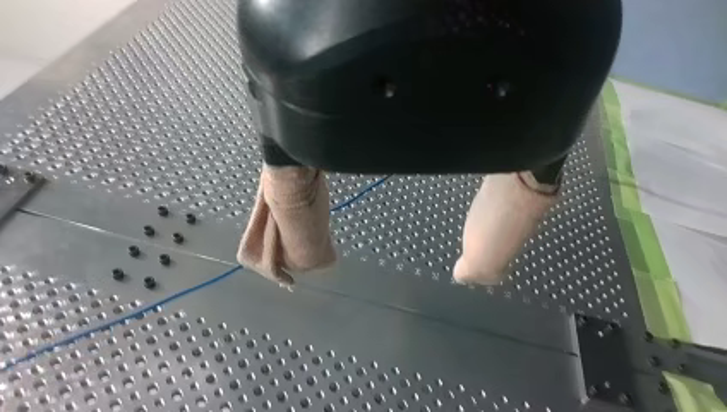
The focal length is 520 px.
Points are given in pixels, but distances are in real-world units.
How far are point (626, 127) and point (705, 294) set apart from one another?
0.363 meters

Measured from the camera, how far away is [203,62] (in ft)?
2.545

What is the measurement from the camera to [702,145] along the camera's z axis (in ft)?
2.950

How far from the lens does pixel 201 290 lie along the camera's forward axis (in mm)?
489

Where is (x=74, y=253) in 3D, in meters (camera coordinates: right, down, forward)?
(-0.278, 0.029, 0.493)

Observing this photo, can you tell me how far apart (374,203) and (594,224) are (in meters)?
0.289

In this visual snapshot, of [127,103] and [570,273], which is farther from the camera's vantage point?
[127,103]

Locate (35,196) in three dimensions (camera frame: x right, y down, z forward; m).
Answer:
(-0.341, -0.026, 0.533)

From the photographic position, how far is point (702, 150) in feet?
2.905

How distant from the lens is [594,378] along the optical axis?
0.495 meters

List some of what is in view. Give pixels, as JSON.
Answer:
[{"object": "blue cable", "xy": [172, 296]}]

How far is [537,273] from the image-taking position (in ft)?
1.931

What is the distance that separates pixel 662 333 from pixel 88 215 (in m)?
0.611

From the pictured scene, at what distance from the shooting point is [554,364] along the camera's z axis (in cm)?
50.5

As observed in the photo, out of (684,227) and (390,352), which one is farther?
(684,227)

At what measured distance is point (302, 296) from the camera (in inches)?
19.94

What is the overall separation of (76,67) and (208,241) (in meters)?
0.366
